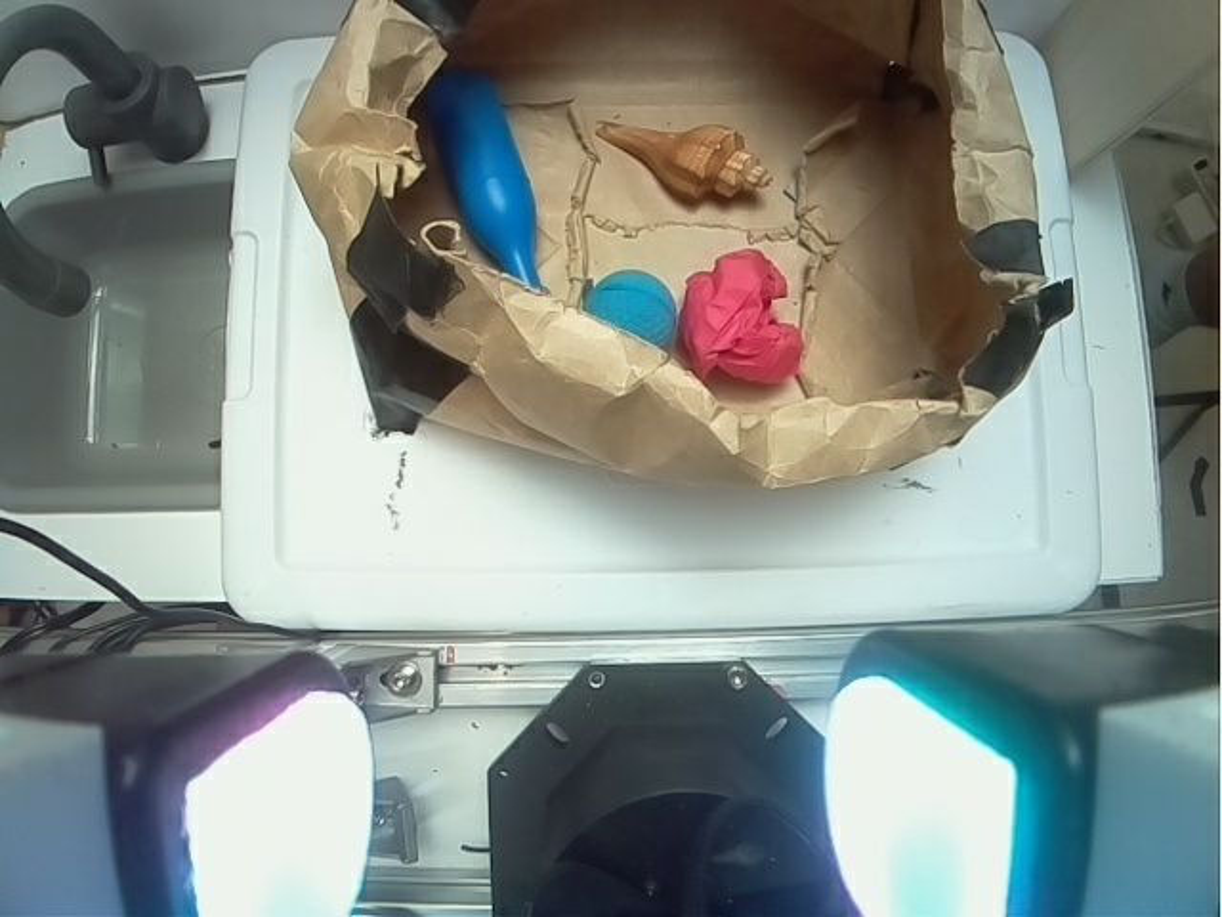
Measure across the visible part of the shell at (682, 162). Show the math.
Real size ≈ 3.1 cm
Opposite edges: (681, 201), (683, 132)
Size in pixels = √((683 − 681)² + (201 − 132)²) = 69 px
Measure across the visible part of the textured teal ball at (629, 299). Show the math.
Real size ≈ 3.8 cm
Opposite edges: (596, 283), (677, 322)
Size in pixels = √((677 − 596)² + (322 − 283)²) = 90 px
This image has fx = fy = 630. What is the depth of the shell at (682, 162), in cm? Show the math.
Depth = focal length × real size ÷ size in pixels = 630 × 3.1 ÷ 69 = 28.3 cm
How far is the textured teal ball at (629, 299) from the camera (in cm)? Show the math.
Depth = focal length × real size ÷ size in pixels = 630 × 3.8 ÷ 90 = 26.6 cm
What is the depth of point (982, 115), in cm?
19.2
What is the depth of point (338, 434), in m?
0.288
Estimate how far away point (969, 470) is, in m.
0.285
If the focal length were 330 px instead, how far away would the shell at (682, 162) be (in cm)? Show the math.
Depth = focal length × real size ÷ size in pixels = 330 × 3.1 ÷ 69 = 14.8 cm
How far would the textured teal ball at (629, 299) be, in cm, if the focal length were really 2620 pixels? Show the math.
Depth = focal length × real size ÷ size in pixels = 2620 × 3.8 ÷ 90 = 110.6 cm
